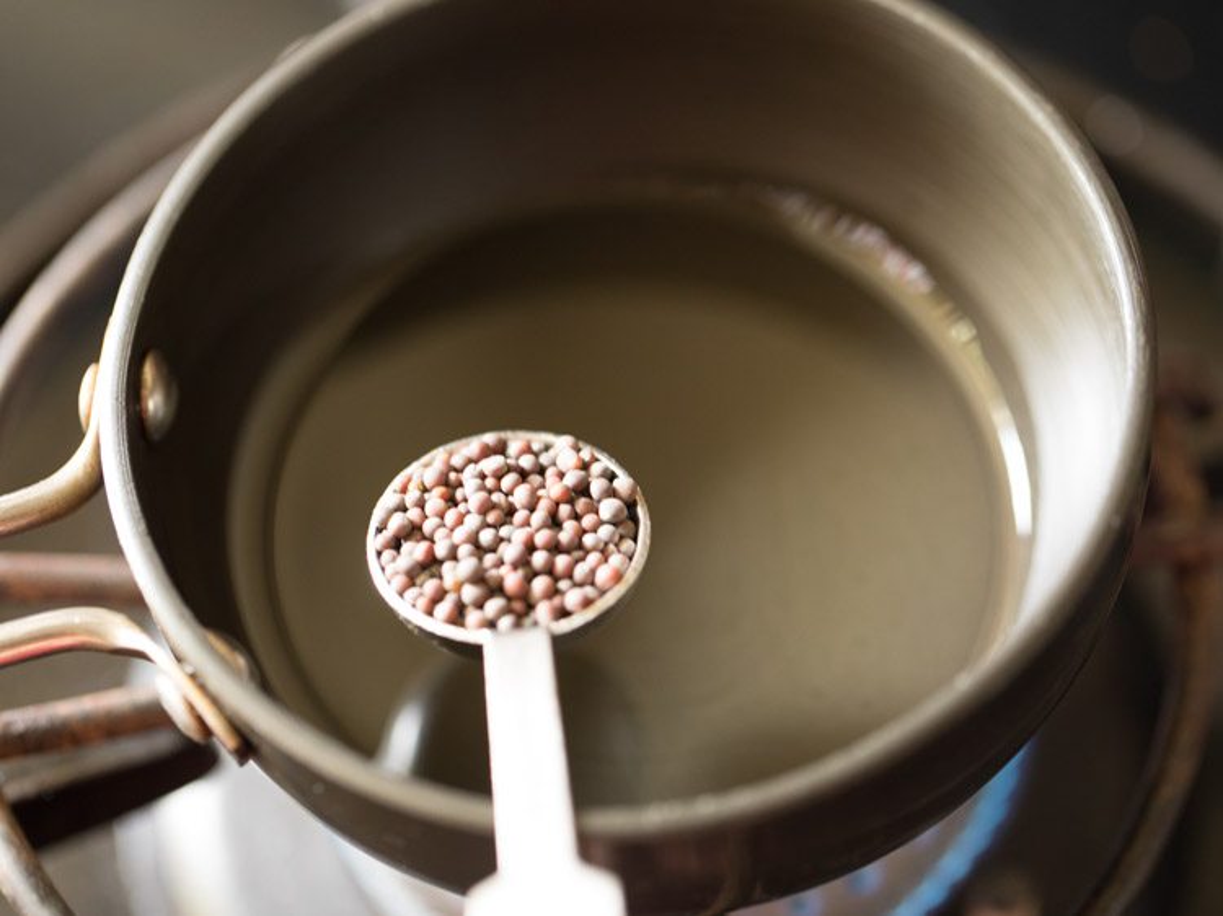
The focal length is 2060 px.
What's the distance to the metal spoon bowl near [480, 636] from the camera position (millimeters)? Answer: I'd say 170 millimeters.
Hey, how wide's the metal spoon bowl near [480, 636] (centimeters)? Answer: Around 2.3 centimeters across.
